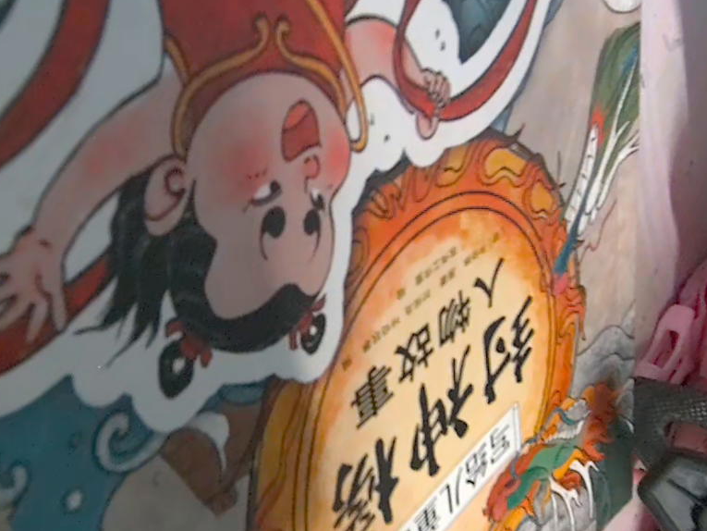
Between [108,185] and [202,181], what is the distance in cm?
1.3

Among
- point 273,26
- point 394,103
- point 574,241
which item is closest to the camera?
point 273,26

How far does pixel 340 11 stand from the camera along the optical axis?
3.58 inches

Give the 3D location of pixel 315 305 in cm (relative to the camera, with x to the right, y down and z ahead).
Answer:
(-0.7, 0.6, 9.7)

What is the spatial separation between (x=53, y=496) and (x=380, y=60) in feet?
0.243

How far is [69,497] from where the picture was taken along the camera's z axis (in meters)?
0.068

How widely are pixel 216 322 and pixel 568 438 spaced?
127 millimetres

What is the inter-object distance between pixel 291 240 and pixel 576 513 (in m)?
0.143

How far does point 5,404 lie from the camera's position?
0.198 ft

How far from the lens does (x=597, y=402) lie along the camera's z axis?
0.190m

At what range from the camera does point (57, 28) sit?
0.060 metres

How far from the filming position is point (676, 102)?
0.688 feet

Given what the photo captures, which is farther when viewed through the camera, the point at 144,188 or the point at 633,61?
the point at 633,61

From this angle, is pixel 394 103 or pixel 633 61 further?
pixel 633 61

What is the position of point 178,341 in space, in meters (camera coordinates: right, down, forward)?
(-0.023, 0.009, 0.077)

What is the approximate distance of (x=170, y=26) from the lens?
2.75 inches

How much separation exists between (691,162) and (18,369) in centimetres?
22.4

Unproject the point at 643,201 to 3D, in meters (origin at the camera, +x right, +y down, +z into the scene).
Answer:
(0.082, -0.017, 0.206)

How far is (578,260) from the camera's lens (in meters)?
0.165

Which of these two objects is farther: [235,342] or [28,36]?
[235,342]

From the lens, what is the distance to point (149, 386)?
0.074 m

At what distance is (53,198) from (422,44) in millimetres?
67

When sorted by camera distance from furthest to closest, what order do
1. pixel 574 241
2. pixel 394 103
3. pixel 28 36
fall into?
pixel 574 241
pixel 394 103
pixel 28 36
